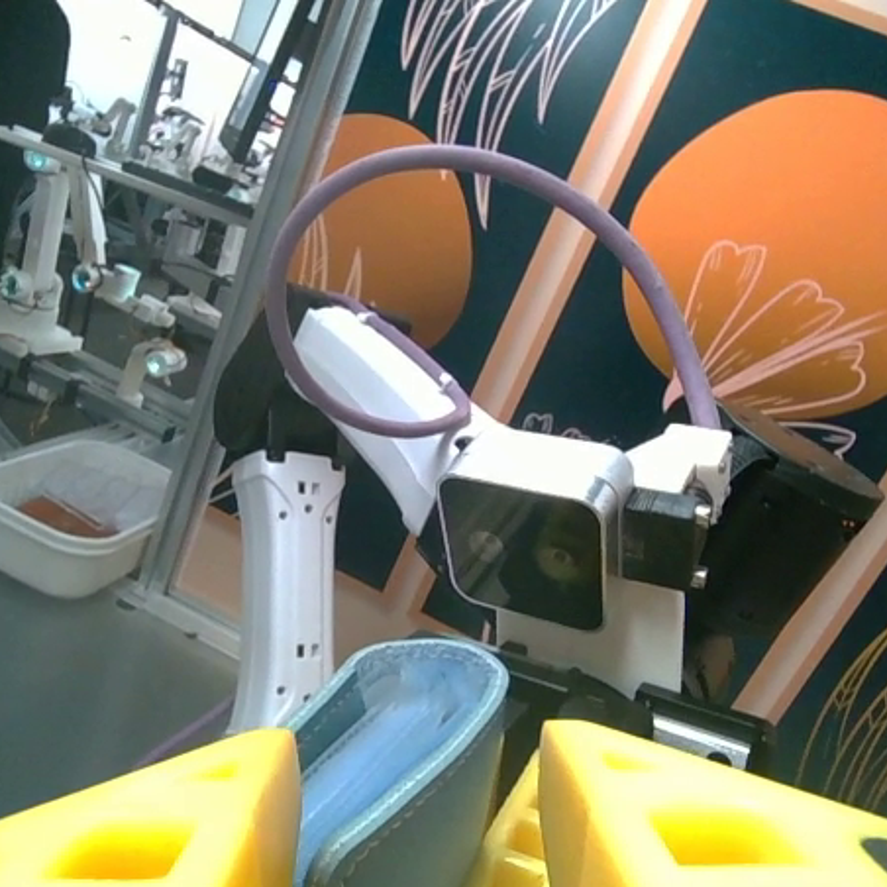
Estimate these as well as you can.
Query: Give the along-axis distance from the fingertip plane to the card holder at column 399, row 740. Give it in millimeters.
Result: Looks like 28 millimeters.
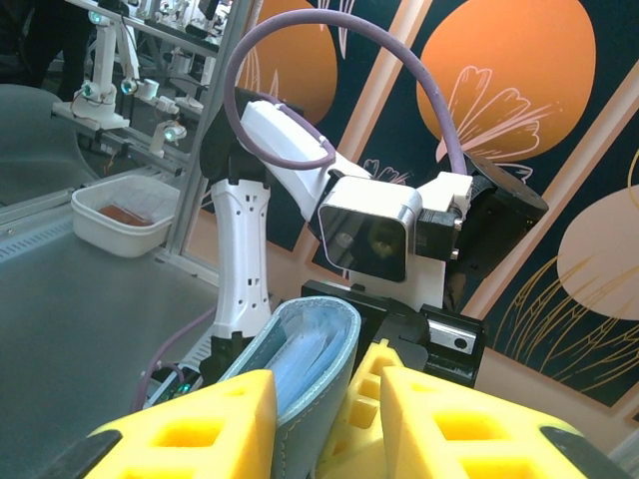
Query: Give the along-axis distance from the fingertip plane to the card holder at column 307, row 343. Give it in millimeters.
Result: Looks like 29 millimeters.
